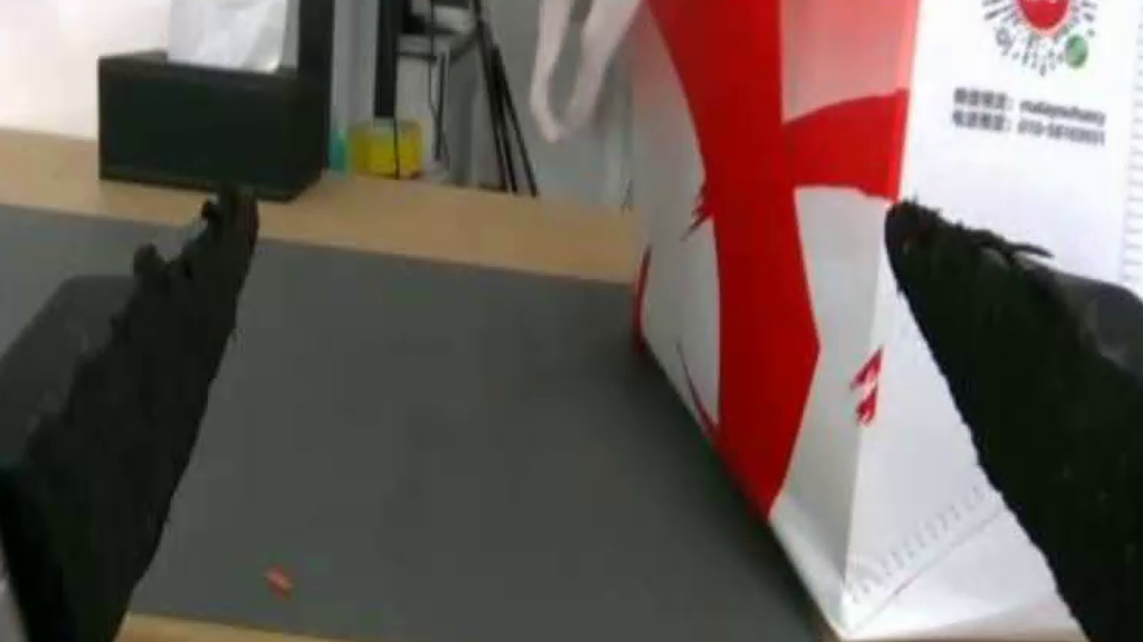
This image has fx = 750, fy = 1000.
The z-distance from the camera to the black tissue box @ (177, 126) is 75.5 cm.
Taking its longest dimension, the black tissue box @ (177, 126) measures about 23.0 cm.
